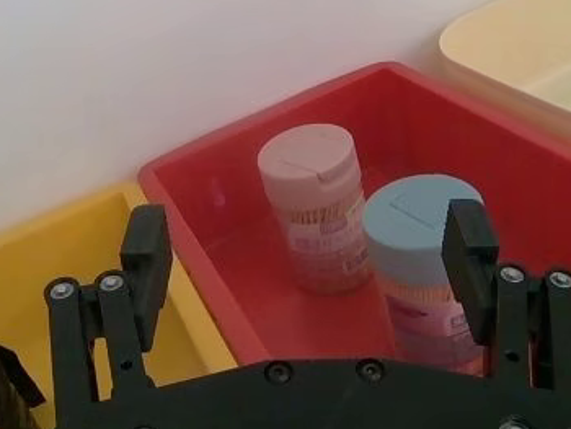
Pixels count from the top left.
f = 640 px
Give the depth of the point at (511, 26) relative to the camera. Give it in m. Roughly 0.455 meters from the viewpoint.
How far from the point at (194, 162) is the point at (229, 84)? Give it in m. Somewhere around 0.051 meters.
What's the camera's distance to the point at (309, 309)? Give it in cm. 35.8 centimeters or so.
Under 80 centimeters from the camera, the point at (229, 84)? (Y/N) Y
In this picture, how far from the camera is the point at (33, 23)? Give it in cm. The camera is 31.7 centimeters from the point at (33, 23).
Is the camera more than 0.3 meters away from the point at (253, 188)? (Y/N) Y
